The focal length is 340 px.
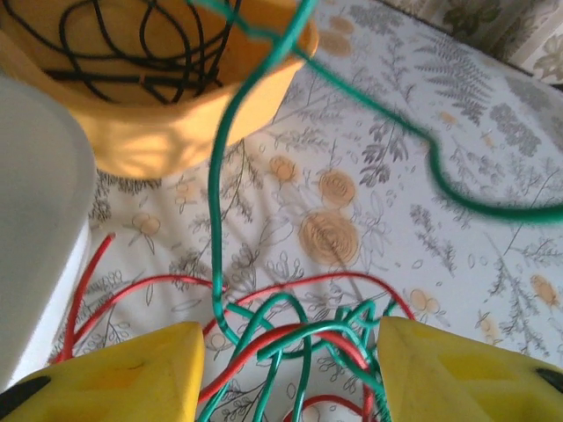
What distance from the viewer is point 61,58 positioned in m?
0.22

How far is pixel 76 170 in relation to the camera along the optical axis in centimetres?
11.7

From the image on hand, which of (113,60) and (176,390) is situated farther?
(113,60)

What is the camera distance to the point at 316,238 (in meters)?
0.21

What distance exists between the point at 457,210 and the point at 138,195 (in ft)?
0.73

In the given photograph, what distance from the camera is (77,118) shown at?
0.444 feet

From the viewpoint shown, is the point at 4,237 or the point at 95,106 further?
the point at 4,237

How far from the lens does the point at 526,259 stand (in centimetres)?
25.0

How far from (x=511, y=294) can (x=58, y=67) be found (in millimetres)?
331

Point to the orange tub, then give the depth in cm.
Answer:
(176, 141), 16.3 cm

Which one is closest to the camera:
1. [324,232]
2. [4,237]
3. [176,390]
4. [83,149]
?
[176,390]

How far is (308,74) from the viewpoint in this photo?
0.29 metres

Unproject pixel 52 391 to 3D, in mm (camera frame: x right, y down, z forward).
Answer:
(-41, 32, 60)

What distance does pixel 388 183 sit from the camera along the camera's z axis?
9.89 inches

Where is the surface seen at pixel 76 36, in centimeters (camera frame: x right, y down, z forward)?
(-14.4, -12.1, 23.4)

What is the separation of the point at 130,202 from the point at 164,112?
6.8cm

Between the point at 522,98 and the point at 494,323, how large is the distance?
29.7 cm

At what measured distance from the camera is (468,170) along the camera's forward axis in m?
0.29
